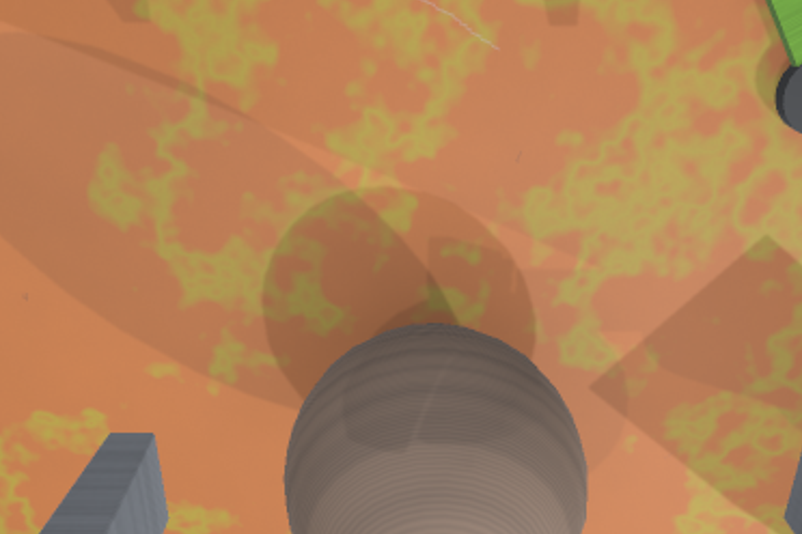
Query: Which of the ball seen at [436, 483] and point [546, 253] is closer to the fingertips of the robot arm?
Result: The ball seen at [436, 483], it's closer.
